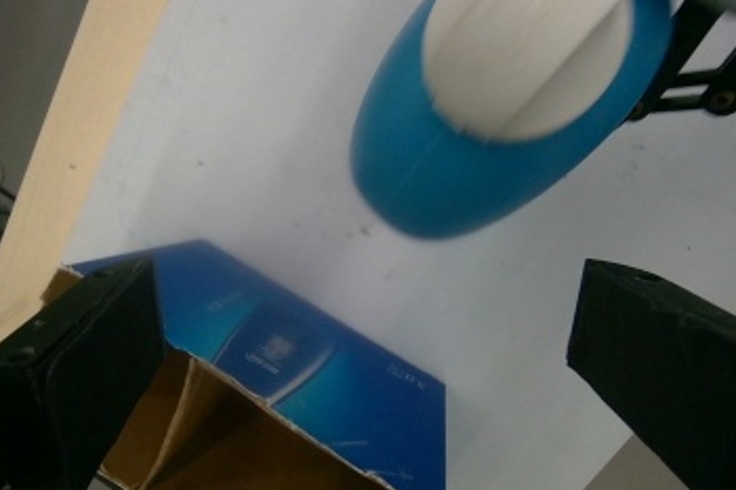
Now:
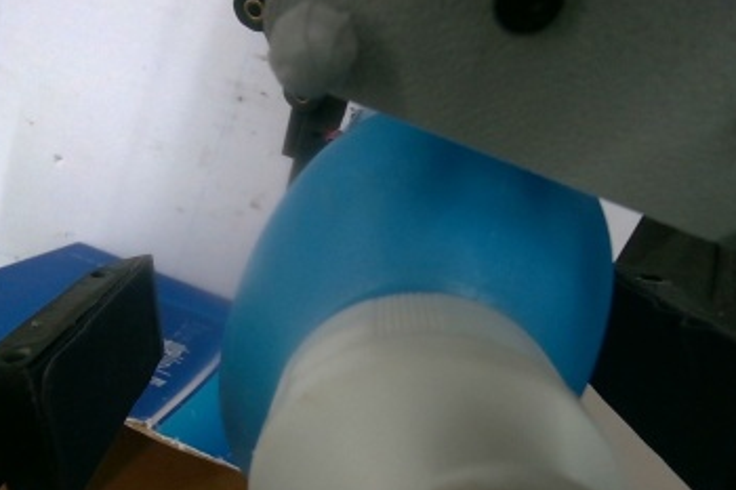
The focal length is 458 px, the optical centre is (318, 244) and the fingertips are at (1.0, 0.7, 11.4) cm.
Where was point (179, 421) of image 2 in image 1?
[292, 406]
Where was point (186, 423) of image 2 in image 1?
[297, 409]
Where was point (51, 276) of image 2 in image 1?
[173, 265]
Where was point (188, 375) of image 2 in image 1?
[296, 368]
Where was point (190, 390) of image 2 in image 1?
[299, 381]
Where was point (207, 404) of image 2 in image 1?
[314, 397]
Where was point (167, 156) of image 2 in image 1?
[293, 176]
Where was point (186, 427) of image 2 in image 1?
[297, 412]
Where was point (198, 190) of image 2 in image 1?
[316, 209]
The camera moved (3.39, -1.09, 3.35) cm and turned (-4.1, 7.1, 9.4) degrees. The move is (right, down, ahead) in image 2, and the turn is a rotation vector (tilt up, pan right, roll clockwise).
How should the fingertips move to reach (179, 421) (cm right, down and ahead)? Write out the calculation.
In image 1: (292, 406)
Lens distortion: small
With the camera's turn undone = (292, 406) rotated by (4.1, -7.1, -9.4) degrees = (260, 378)
Parallax in x = 260 - 179 = 81 px
Pixels from centre = 260 - 318 = -58 px
Depth = (focal length × move right - pixels from centre × move ahead) / parallax = (458 × 3.39 - (-58) × 3.35) / 81 = (1552.62 - (-194.3)) / 81 = 1746.92 / 81 = 21.6 cm
Right of the camera = (x - centre x) × depth / focal length = (179 - 318) × 21.6 / 458 = -6.6 cm
Down from the camera = (y - centre y) × depth / focal length = (421 - 244) × 21.6 / 458 = 8.3 cm
Offset = (right, down, depth) - fingertips = (-6.6, 8.3, 21.6) - (1.0, 0.7, 11.4) = (-7.6, 7.6, 10.2) cm
Between the fingers? no
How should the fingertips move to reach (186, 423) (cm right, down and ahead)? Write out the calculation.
In image 1: (297, 409)
Lens distortion: small
With the camera's turn undone = (297, 409) rotated by (4.1, -7.1, -9.4) degrees = (265, 380)
Parallax in x = 265 - 186 = 79 px
Pixels from centre = 265 - 318 = -53 px
Depth = (focal length × move right - pixels from centre × move ahead) / parallax = (458 × 3.39 - (-53) × 3.35) / 79 = (1552.62 - (-177.55)) / 79 = 1730.17 / 79 = 21.9 cm
Right of the camera = (x - centre x) × depth / focal length = (186 - 318) × 21.9 / 458 = -6.3 cm
Down from the camera = (y - centre y) × depth / focal length = (423 - 244) × 21.9 / 458 = 8.6 cm
Offset = (right, down, depth) - fingertips = (-6.3, 8.6, 21.9) - (1.0, 0.7, 11.4) = (-7.3, 7.9, 10.5) cm
Between the fingers? no
